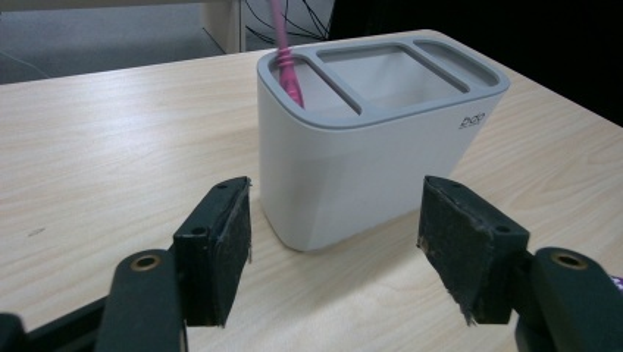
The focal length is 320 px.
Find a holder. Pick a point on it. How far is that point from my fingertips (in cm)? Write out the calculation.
Where the fingertips would meet: pixel (338, 197), depth ≈ 11.4 cm
Holder: pixel (368, 154), depth ≈ 16.8 cm
Ahead = object depth - fingertip depth = 16.8 - 11.4 = 5.4 cm
Right of the fingertips ≈ 2.0 cm
Down from the fingertips ≈ -1.9 cm
Distance = sqrt(ahead^2 + right^2 + down^2) = sqrt(5.4^2 + 2.0^2 + (-1.9)^2) = 6.1 cm
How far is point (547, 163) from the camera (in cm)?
34.2
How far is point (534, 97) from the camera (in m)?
0.457
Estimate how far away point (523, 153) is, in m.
0.349
